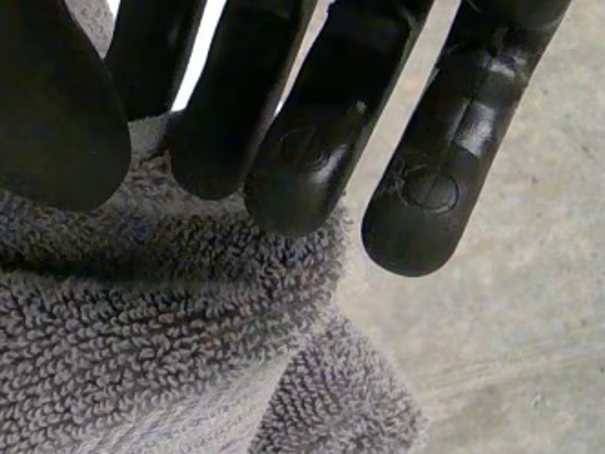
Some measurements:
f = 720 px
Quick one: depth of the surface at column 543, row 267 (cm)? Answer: 66.6
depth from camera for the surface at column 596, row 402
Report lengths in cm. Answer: 60.7
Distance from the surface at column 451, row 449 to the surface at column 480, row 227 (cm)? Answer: 20.6
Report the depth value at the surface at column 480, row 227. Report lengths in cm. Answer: 70.2
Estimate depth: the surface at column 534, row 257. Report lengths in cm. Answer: 67.1
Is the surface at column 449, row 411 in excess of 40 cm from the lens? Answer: Yes.
